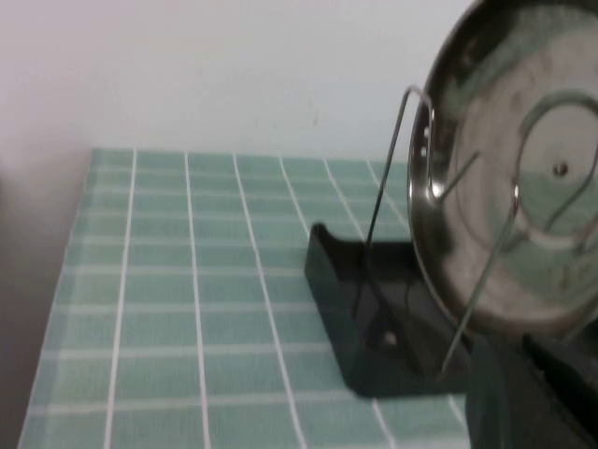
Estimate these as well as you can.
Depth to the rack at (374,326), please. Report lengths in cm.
approx. 41.9 cm
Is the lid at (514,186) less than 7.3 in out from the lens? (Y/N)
N
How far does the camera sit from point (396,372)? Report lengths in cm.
approx. 33.6 cm
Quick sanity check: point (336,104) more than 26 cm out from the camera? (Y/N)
Y
